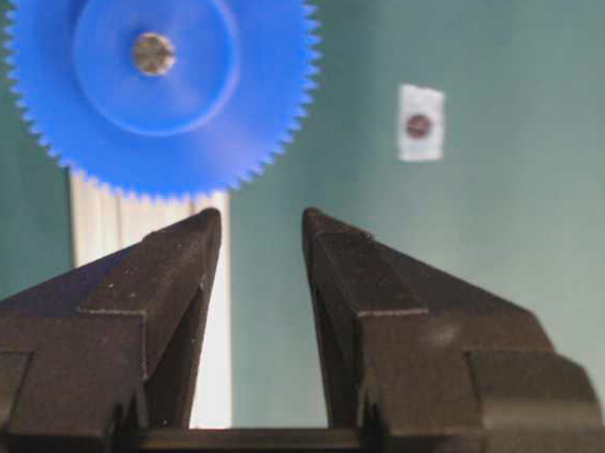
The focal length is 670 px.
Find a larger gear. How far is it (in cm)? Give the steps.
Pixel: (160, 60)
Edge pixels: (11, 71), (316, 71)
Span in pixels = 316 − 11 = 305 px
Physical span ≈ 10.0 cm
Distance = focal length × physical span ÷ span in pixels = 670 × 10.0 ÷ 305 = 22.0 cm
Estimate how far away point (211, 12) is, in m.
0.205
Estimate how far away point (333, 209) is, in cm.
29.0
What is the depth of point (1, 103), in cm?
28.5
